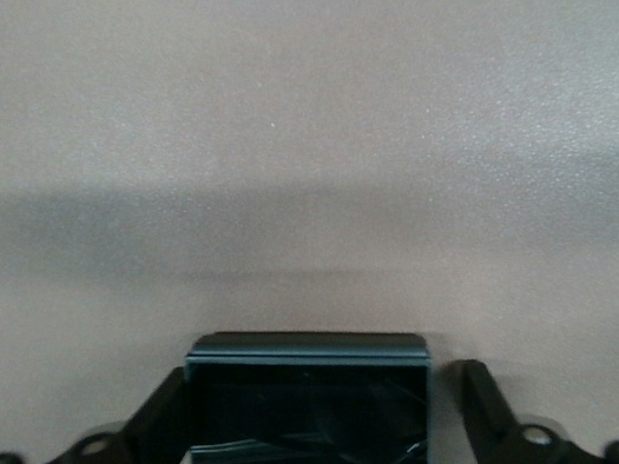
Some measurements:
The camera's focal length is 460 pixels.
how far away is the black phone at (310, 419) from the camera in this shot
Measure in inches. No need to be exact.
5
